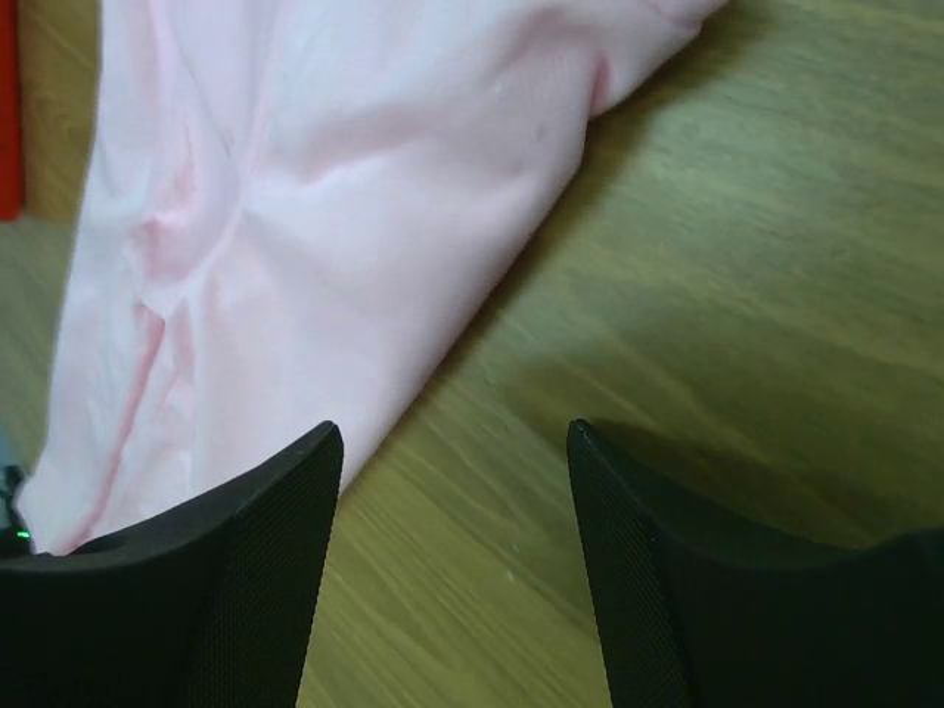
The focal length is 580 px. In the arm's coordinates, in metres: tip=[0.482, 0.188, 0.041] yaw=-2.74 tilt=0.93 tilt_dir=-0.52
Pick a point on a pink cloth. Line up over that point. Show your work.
Pink cloth: pixel (322, 176)
Spot straight below the gripper: (503, 414)
Offset right in the image ≈ -0.051 m
Offset up in the image ≈ 0.069 m
Image right, in the arm's axes = (cos(yaw), sin(yaw)) = (cos(-2.74), sin(-2.74)) = (-0.920, -0.391)
Image up, in the arm's axes = (-sin(yaw), cos(yaw)) = (0.391, -0.920)
Move = offset right * image right + offset up * image up = -0.051 * (-0.920, -0.391) + 0.069 * (0.391, -0.920) = (0.074, -0.044) m
New position = tip + move = (0.482, 0.188) + (0.074, -0.044) = (0.556, 0.144) m
Length of the move = sqrt(0.074^2 + (-0.044)^2) = 0.086 m
Lined up before the move (within 0.02 m)? 0.086 >= 0.02, so no
